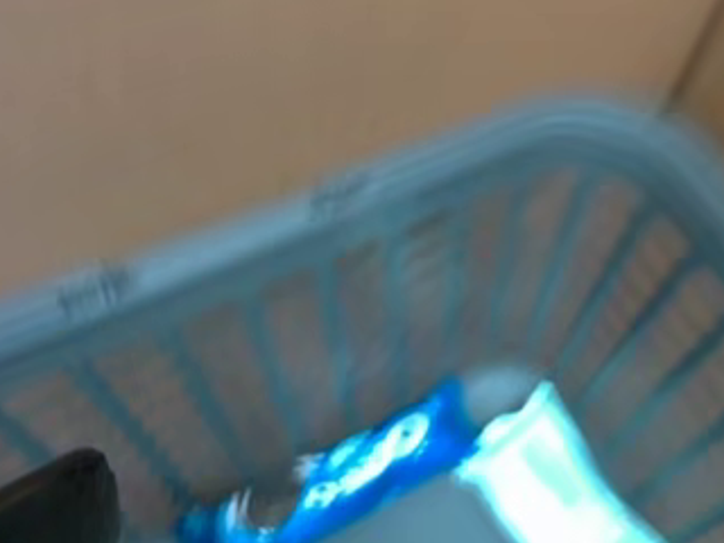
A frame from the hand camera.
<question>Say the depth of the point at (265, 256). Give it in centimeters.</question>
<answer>33.1</answer>
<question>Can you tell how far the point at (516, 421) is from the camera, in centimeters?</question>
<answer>50.9</answer>
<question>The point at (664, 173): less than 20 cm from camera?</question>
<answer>no</answer>
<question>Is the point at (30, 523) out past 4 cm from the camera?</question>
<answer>yes</answer>
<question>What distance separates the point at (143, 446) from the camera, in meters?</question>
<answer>0.401</answer>
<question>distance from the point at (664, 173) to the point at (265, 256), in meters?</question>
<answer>0.189</answer>
